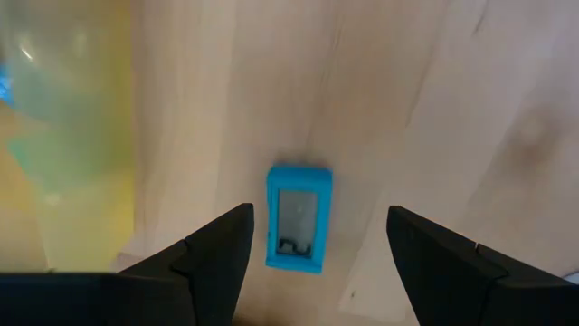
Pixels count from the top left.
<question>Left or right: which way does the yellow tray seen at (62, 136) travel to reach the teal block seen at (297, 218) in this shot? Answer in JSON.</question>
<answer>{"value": "right"}</answer>
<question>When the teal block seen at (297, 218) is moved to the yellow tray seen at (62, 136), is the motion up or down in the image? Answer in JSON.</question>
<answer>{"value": "up"}</answer>
